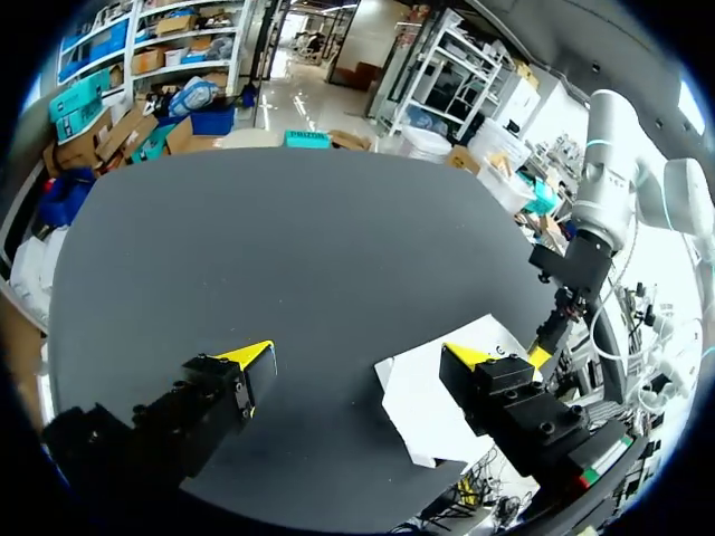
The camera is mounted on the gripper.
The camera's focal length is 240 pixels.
Looking at this photo, what's the depth of the surface at [434, 113], in feet? Roughly is fine. Just the number.
Answer: 9
What's the range from the camera to the surface at [366, 118], in feet? Roughly is fine. Just the number.
Answer: 10
Let me know the depth of the surface at [427, 127]. Give it in feet. Roughly is fine. Just the number.
Answer: 9
